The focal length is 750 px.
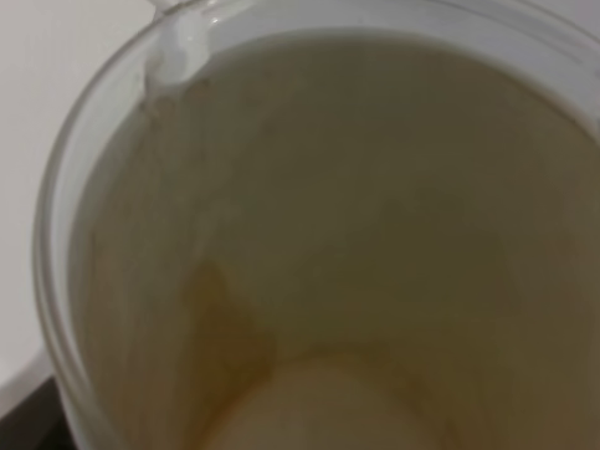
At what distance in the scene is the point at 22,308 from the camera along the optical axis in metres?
0.436

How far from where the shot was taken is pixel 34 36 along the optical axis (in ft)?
1.011

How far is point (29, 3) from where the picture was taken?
29.6 centimetres

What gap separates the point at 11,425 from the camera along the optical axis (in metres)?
0.090
